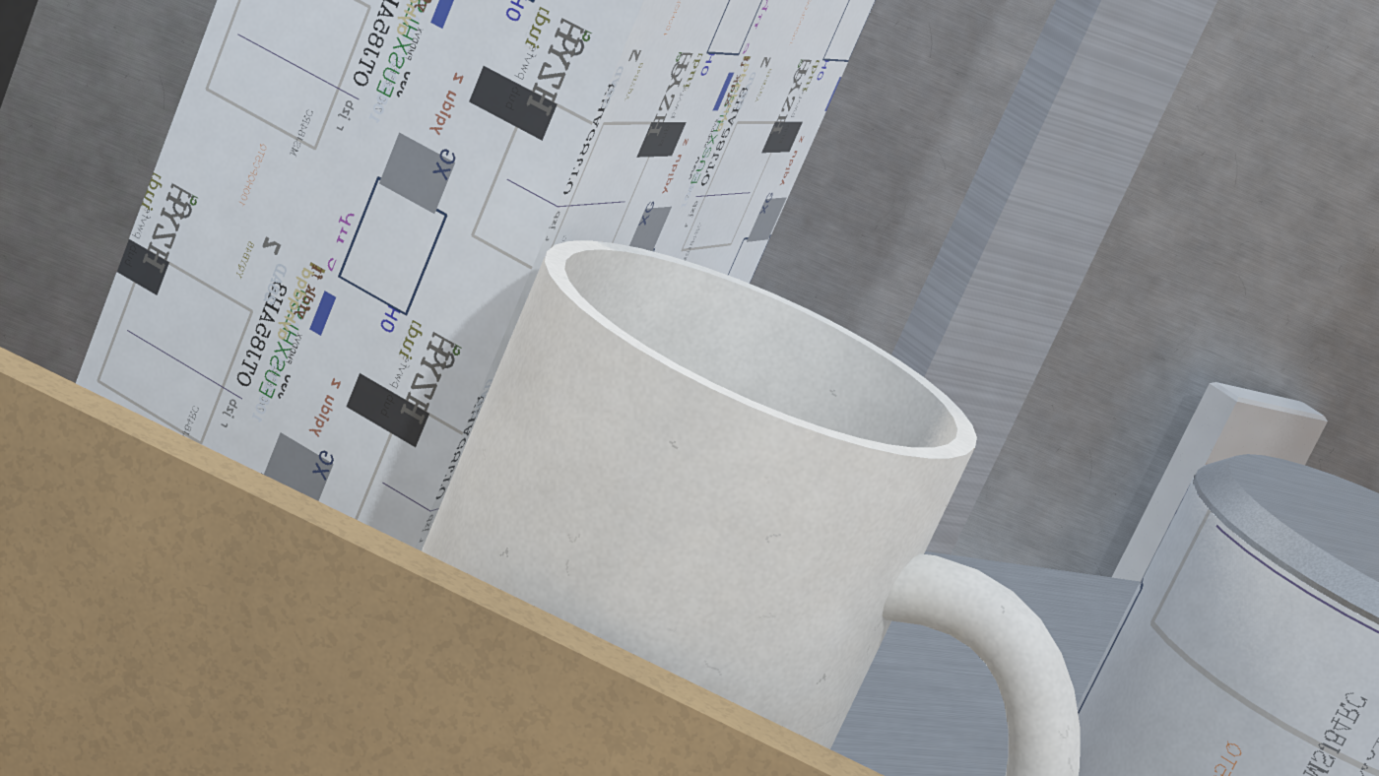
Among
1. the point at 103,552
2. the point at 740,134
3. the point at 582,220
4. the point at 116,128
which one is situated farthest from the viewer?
the point at 116,128

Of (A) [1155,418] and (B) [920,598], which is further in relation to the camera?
(A) [1155,418]

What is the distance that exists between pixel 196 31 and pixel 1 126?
0.753 ft

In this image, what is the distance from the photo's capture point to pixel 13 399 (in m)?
0.34

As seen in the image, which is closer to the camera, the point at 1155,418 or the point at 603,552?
the point at 603,552

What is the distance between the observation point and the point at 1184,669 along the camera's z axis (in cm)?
40.5

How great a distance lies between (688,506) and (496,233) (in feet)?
0.23

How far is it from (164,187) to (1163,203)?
237.0 cm

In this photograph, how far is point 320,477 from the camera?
15.82 inches

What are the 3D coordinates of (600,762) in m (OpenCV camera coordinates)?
(-0.012, 0.049, 0.332)

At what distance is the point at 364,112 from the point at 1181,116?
2360 mm

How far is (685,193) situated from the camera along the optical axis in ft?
1.39

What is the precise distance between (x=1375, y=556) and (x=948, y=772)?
168mm

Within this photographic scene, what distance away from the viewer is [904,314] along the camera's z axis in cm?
272.6

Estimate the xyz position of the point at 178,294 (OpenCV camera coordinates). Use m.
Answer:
(-0.082, -0.015, 0.409)

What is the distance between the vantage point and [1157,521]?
270.1cm

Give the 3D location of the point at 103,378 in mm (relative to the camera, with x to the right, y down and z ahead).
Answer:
(-96, -2, 417)

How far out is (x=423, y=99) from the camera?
1.273ft

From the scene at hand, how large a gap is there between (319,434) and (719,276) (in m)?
0.07

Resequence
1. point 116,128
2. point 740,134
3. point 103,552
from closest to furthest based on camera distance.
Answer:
point 103,552 < point 740,134 < point 116,128

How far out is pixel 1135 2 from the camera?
70.68 inches

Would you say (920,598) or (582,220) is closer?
(920,598)

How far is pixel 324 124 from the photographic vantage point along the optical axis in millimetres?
395
